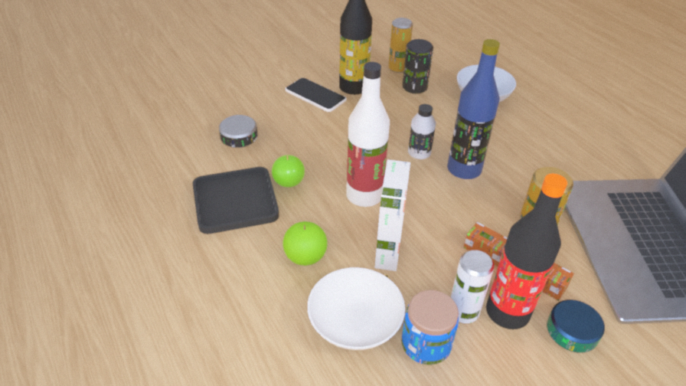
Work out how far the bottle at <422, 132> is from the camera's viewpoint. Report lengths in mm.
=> About 1235 mm
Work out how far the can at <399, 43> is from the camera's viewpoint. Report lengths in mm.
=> About 1476 mm
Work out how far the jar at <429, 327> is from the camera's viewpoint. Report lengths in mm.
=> About 856 mm
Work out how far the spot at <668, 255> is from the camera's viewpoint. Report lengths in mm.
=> About 1078 mm
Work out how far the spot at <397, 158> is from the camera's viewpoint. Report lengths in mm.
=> About 1283 mm
